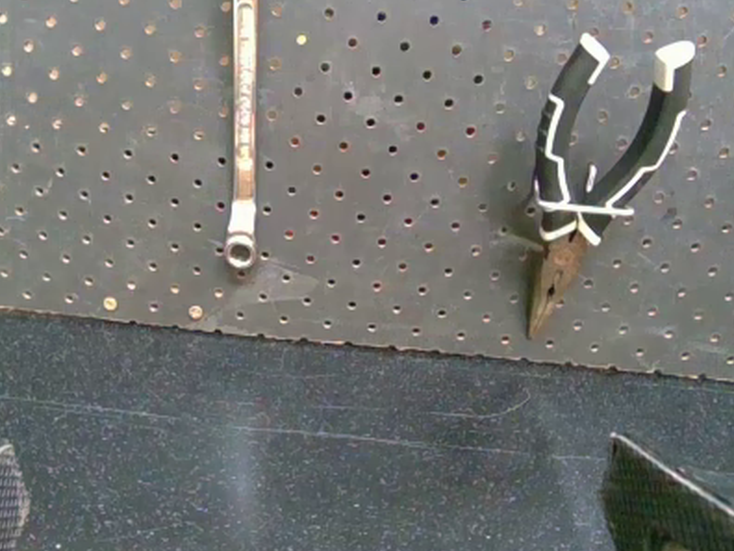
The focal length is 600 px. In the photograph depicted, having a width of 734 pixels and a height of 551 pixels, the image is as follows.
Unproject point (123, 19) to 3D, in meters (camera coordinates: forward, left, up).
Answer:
(0.288, 0.124, 0.130)

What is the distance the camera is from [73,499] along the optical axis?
0.25 m

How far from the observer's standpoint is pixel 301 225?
0.33 meters

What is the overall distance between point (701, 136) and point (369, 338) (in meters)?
0.20

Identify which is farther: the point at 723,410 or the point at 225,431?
the point at 723,410

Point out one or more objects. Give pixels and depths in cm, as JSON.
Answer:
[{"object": "pliers", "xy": [555, 147], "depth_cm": 28.2}, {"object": "slim silver wrench", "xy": [243, 95], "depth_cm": 29.8}]

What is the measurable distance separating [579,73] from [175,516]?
25.5 centimetres

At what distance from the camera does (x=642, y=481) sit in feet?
0.29

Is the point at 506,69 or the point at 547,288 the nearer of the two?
the point at 506,69

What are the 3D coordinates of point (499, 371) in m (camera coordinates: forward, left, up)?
(0.361, -0.075, -0.055)

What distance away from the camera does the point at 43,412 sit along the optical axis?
28.8 cm

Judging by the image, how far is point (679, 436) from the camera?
1.099ft

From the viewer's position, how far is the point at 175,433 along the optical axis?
11.42 inches

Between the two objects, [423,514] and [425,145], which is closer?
[423,514]

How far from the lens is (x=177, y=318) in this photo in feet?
1.16

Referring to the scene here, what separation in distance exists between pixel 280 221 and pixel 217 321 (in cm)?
7.5

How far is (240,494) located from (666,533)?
21.9cm

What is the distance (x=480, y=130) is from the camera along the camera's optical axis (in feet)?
1.04
